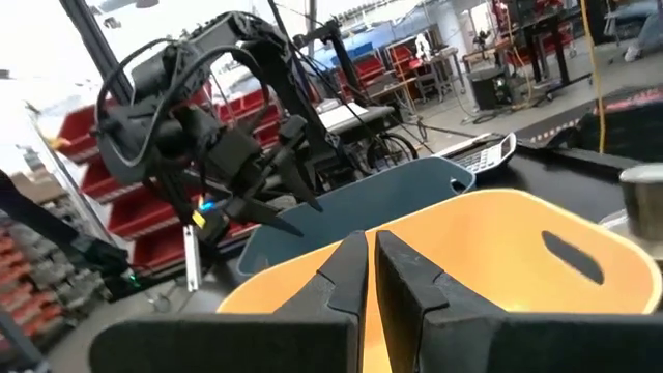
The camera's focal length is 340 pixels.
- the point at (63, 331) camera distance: 2.98 m
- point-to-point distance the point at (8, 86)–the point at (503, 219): 3.40 m
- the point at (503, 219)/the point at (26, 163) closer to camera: the point at (503, 219)
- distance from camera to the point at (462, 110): 4.83 m
